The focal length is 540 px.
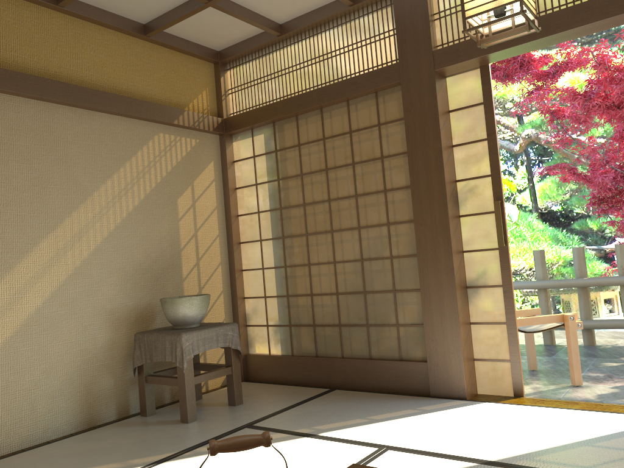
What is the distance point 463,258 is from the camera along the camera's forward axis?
3.77 m

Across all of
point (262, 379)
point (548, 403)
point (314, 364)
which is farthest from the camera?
point (262, 379)

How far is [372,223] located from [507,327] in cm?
121

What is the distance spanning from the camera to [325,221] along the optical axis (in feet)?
14.3

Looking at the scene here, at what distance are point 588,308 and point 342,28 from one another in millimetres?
3842

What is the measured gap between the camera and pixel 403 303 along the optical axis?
3.95 meters

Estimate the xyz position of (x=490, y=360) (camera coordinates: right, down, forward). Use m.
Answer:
(1.21, 0.86, 3.67)

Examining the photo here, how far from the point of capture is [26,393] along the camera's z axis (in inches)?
133

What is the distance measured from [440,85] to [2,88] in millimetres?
2860

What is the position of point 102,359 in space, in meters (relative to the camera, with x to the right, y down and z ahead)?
(-1.48, 0.88, 3.80)

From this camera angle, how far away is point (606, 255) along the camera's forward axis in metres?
8.66

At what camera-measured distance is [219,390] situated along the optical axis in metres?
4.47

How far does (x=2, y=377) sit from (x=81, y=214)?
1161mm

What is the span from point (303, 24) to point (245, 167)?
1323mm

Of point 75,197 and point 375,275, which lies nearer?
point 75,197

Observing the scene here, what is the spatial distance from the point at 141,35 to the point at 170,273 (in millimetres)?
1910

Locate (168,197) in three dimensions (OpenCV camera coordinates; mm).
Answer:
(-1172, -301, 4415)

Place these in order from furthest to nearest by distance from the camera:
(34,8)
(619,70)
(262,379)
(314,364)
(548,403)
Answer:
(619,70) > (262,379) > (314,364) > (34,8) > (548,403)

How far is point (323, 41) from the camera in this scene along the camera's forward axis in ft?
14.3

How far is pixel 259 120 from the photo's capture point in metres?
4.66

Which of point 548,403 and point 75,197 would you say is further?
point 75,197

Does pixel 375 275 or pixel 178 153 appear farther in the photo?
pixel 178 153

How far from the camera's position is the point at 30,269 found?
137 inches
